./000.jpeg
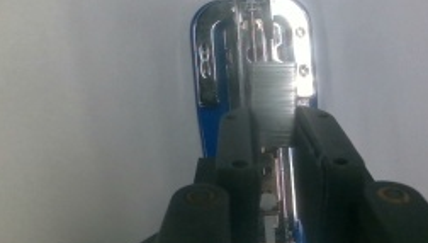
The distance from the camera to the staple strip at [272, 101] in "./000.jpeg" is ten centimetres.
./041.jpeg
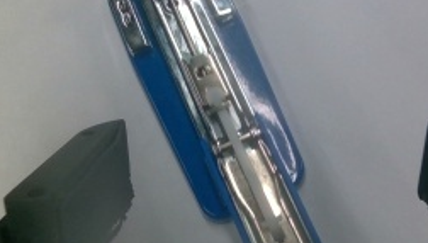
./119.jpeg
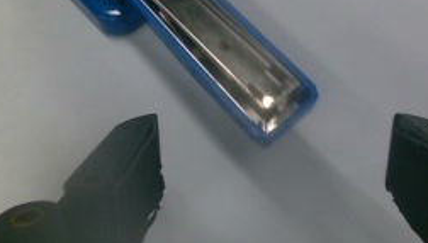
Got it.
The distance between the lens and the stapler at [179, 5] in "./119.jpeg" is thirteen centimetres.
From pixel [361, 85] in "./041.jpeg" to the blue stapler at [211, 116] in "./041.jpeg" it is eight centimetres.
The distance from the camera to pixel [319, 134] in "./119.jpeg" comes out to fourteen centimetres.
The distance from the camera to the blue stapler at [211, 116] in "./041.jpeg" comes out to fourteen centimetres.
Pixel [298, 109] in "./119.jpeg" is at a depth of eleven centimetres.
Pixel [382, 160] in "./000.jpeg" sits eighteen centimetres from the camera.
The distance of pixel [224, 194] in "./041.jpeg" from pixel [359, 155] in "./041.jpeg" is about seven centimetres.
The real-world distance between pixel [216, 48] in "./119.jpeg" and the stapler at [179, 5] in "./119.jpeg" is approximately two centimetres.
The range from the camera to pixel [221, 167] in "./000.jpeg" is eight centimetres.
